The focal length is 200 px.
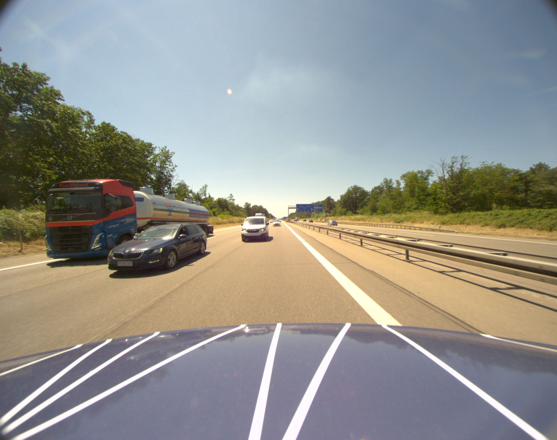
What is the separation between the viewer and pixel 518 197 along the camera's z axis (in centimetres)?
5071

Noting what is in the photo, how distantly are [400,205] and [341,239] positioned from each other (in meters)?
61.5

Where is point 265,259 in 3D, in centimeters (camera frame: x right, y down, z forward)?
(-55, 164, 847)

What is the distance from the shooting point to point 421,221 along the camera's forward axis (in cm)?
3645

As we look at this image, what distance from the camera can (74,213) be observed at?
8.70m

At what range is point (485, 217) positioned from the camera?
25.7 metres

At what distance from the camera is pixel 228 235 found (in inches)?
854

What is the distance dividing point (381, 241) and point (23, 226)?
67.8ft

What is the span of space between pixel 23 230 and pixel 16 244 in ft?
4.36

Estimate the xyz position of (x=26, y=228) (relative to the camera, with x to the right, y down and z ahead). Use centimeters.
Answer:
(-1583, 58, 1279)

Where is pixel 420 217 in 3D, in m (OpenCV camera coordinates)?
(27.06, -0.32, 38.91)

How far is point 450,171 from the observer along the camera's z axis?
168 ft

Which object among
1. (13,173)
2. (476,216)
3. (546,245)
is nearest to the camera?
(546,245)

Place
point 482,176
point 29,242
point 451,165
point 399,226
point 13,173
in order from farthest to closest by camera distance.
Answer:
point 451,165 > point 482,176 > point 399,226 > point 13,173 > point 29,242

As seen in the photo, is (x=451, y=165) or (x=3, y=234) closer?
(x=3, y=234)

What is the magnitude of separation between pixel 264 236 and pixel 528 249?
15.3m

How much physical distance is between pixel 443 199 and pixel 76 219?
2884 inches

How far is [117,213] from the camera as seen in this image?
9.04 metres

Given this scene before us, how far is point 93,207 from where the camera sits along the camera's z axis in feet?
34.3

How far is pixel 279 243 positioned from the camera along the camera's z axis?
13111 millimetres

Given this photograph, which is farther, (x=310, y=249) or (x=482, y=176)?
(x=482, y=176)

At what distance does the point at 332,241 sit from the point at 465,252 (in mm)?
6771
